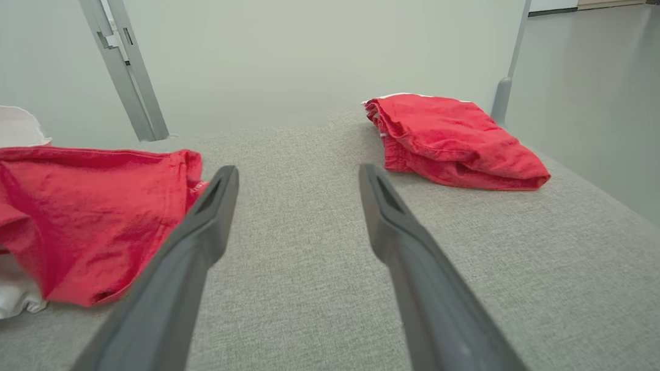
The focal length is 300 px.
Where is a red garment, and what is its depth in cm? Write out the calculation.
Pixel: (82, 207)
Endpoints: (36, 147), (59, 301)
Apparent size = √((59 − 36)² + (301 − 147)²) = 156 px
Physical size ≈ 11.3 cm
Depth = focal length × physical size ÷ apparent size = 300 × 11.3 ÷ 156 = 21.7 cm
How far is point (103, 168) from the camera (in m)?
0.259
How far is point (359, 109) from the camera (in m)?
0.478
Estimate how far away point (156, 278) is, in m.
0.064
